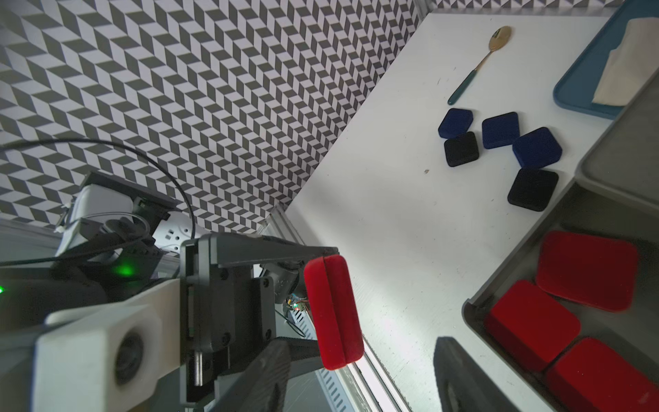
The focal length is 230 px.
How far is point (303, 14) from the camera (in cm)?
51.4
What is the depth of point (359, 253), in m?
0.511
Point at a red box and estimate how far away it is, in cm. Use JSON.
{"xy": [529, 323], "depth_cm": 19.9}
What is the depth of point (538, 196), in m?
0.354
